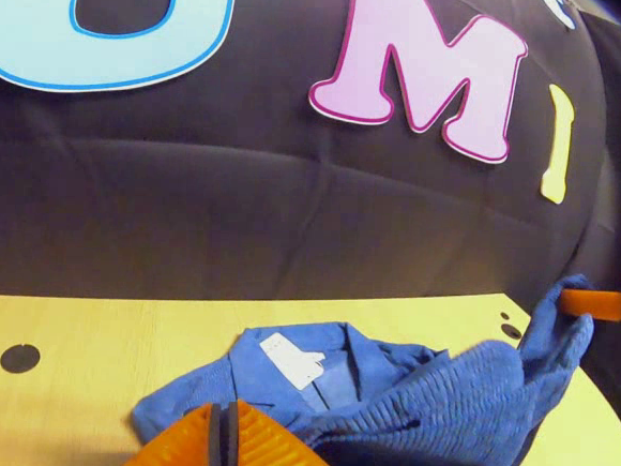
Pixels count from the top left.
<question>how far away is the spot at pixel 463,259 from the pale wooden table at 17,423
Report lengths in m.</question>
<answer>~0.765 meters</answer>
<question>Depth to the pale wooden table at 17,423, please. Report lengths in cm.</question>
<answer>I'd estimate 19.8 centimeters.</answer>
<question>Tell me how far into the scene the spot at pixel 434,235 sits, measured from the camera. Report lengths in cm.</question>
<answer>The spot at pixel 434,235 sits about 57.9 centimeters away.</answer>
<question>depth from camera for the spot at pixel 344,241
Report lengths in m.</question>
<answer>Close to 0.520 meters.</answer>
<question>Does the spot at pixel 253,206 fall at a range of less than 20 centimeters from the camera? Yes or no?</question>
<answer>no</answer>
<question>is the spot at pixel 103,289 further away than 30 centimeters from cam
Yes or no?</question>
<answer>yes</answer>
